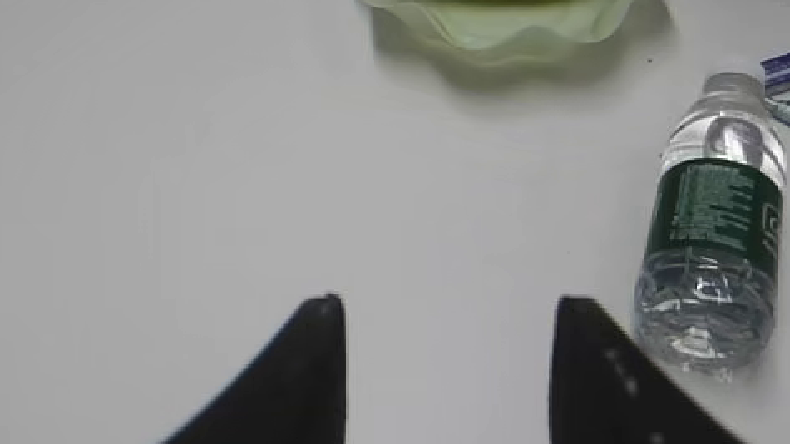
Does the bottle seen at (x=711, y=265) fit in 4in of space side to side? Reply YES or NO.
YES.
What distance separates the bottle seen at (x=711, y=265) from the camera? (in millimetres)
351mm.
